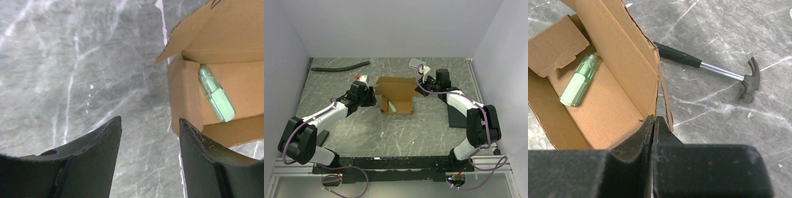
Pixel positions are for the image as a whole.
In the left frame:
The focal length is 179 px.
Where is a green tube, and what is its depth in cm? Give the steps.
Location: (217, 94)
Edge pixels: (200, 65), (230, 120)
Size in pixels = √((230 - 200)² + (120 - 65)²) = 63 px
Actual size ≈ 8.7 cm
Depth = focal length · actual size / size in pixels = 179 · 8.7 / 63 = 24.7 cm
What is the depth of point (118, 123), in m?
0.138
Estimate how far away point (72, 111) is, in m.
0.208
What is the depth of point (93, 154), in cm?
8.4
